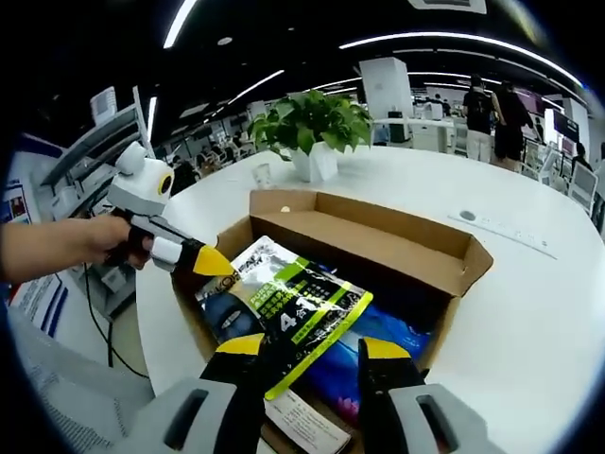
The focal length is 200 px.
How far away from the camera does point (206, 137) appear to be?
16.142 ft

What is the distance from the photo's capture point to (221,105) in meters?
4.580

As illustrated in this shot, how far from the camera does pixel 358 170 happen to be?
2.108 ft

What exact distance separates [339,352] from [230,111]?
679.7 cm

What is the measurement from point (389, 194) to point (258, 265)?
1.245 feet

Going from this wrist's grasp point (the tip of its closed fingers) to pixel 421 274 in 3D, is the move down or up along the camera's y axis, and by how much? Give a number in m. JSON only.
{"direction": "up", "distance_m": 0.030}

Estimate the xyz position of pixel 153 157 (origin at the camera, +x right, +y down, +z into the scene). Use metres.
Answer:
(-1.429, -0.791, 1.270)

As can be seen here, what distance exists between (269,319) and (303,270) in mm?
60

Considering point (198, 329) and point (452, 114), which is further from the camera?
point (452, 114)

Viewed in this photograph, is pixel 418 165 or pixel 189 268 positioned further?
pixel 418 165

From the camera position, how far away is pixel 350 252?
7.09 inches

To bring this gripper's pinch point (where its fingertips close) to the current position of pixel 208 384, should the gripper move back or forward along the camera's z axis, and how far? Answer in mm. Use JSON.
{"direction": "back", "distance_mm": 74}

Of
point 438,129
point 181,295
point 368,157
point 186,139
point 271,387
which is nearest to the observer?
point 271,387

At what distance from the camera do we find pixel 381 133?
3.399 meters

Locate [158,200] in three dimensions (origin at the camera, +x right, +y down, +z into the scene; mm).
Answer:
(-181, -51, 183)

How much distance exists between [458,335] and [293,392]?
185 mm

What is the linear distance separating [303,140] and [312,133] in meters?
0.031

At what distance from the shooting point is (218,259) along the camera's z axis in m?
0.200

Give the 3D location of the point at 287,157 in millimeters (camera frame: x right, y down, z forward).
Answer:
(-84, -322, 689)

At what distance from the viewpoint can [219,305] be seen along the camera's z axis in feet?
0.619

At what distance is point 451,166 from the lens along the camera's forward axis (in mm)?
565

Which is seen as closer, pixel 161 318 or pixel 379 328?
pixel 379 328

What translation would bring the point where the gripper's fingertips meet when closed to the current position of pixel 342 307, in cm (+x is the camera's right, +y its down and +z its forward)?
(1.4, -0.5, 2.4)

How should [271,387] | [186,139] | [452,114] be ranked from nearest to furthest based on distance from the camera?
[271,387] < [452,114] < [186,139]

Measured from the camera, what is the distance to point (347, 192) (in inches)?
19.91

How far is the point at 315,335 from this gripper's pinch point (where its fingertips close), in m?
0.015

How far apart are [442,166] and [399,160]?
179mm
